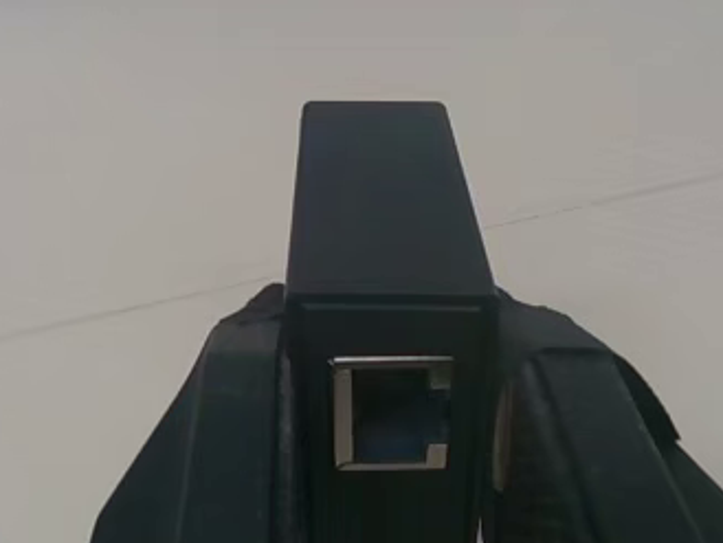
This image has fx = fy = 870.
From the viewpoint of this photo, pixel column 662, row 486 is 6.5 centimeters away.
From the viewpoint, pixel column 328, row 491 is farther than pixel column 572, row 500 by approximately 2.1 centimeters.
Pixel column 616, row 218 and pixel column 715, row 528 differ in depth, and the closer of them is pixel column 715, row 528.
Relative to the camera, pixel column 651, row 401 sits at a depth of 7.3 centimeters.
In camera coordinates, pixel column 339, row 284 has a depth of 8.0 centimeters.
